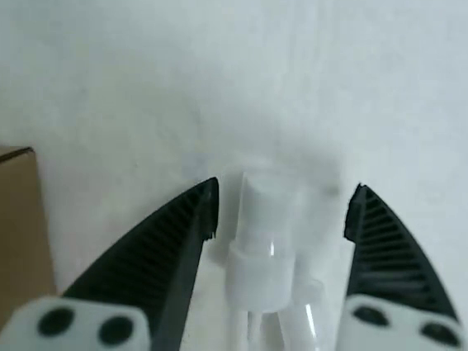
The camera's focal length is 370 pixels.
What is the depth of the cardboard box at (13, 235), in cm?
11.9
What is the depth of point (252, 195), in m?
0.126
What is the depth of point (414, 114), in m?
0.136
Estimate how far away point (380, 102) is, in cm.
13.5
